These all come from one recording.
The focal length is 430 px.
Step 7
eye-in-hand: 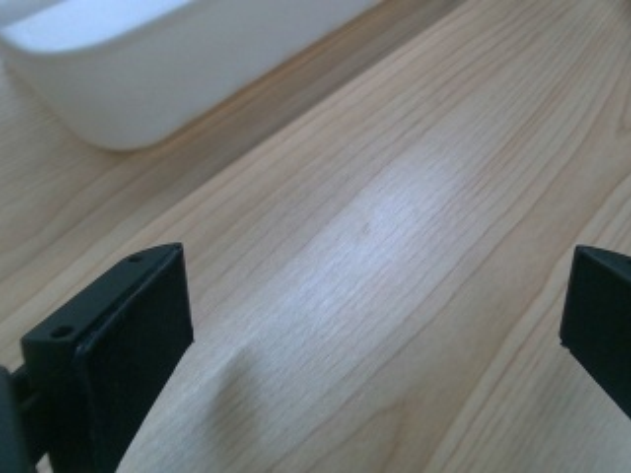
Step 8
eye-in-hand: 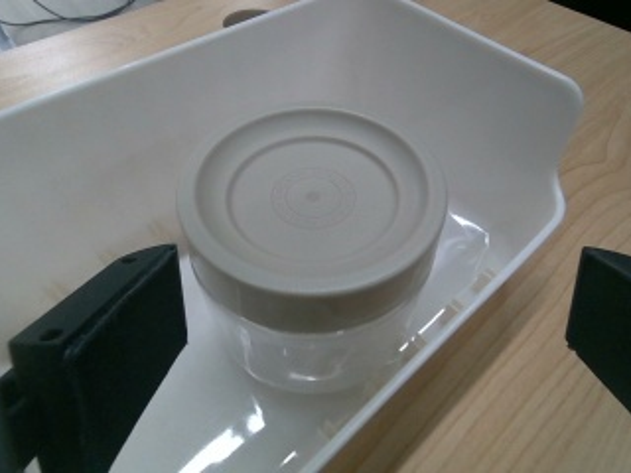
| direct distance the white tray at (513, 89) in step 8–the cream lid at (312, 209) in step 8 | 11.2 cm |
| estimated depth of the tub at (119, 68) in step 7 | 12.5 cm |
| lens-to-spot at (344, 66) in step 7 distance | 19.0 cm |
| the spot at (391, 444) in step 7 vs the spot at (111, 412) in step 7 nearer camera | the spot at (111, 412) in step 7 |
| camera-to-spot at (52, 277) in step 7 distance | 14.3 cm |
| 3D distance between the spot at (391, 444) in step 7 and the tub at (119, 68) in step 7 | 12.9 cm |
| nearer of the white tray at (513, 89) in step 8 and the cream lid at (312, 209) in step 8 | the cream lid |
